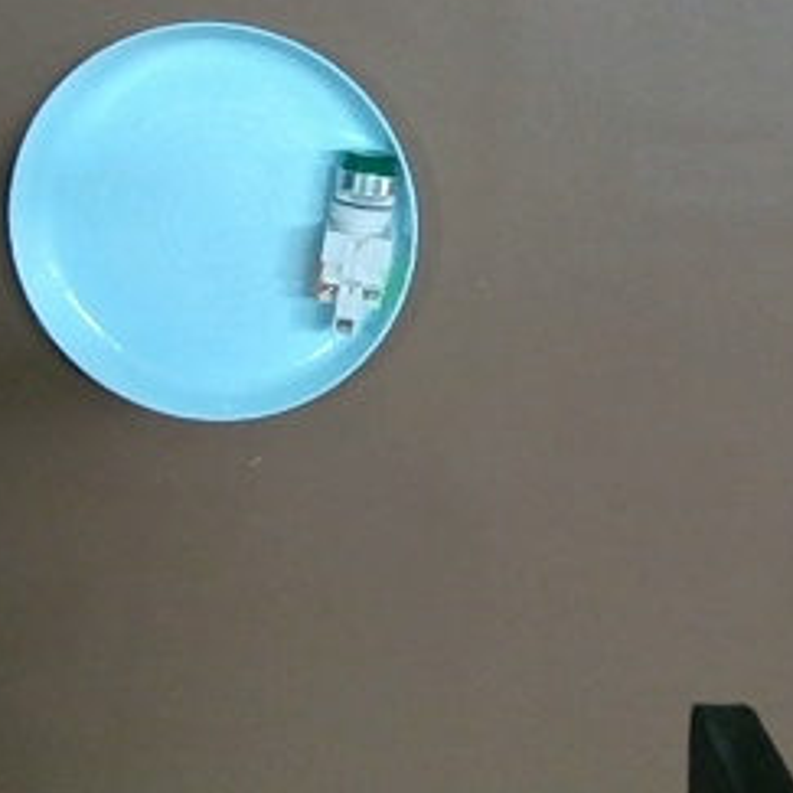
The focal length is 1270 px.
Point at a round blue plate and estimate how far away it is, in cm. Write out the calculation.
Location: (145, 249)
Endpoints: (8, 223), (419, 223)
Apparent size = 419 - 8 = 411 px
True size ≈ 18.8 cm
Distance = focal length * true size / apparent size = 1270 * 18.8 / 411 = 58.1 cm
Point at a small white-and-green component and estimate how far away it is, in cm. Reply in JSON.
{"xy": [357, 249], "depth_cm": 55.8}
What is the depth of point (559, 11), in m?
0.568
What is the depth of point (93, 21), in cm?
56.8
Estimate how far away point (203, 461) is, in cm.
61.9
